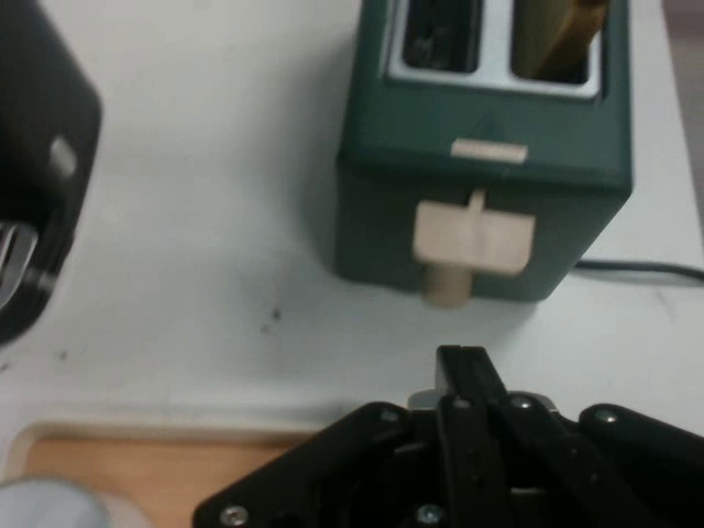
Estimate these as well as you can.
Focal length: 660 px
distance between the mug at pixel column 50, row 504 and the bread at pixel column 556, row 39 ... 31.4 cm
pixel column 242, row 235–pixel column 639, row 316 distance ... 26.4 cm
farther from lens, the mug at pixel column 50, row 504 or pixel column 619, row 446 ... the mug at pixel column 50, row 504
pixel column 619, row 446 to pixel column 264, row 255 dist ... 33.4 cm
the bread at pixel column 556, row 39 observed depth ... 30.4 cm
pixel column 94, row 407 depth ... 40.7 cm
